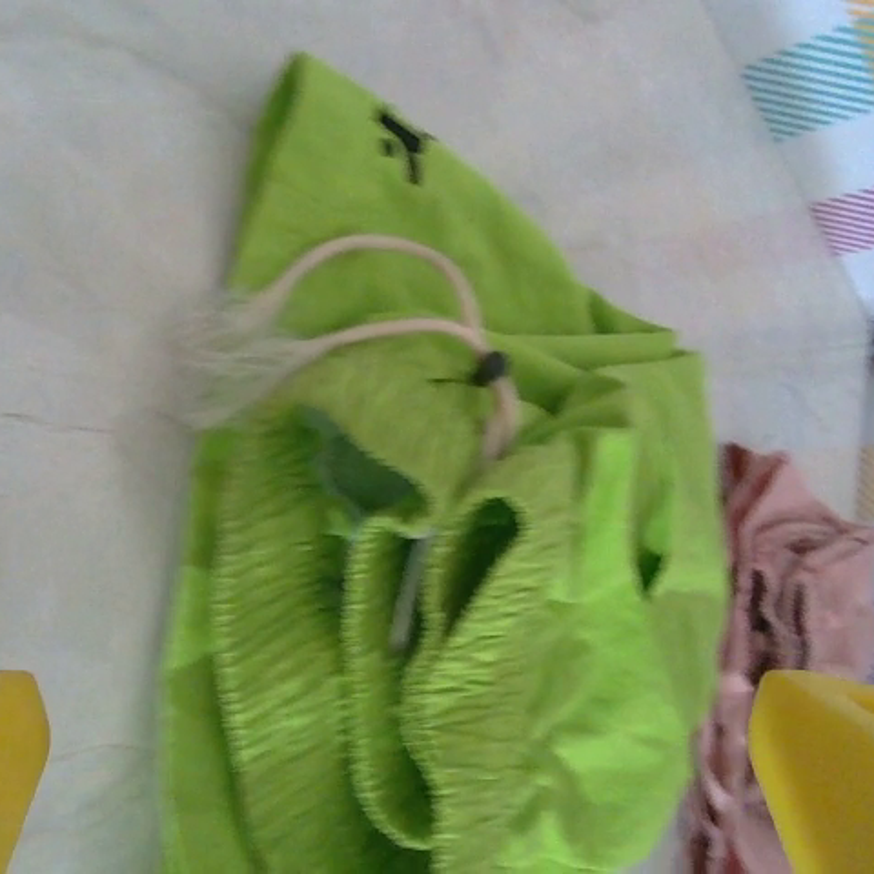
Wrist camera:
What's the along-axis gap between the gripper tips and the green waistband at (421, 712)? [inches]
roughly 3.5in
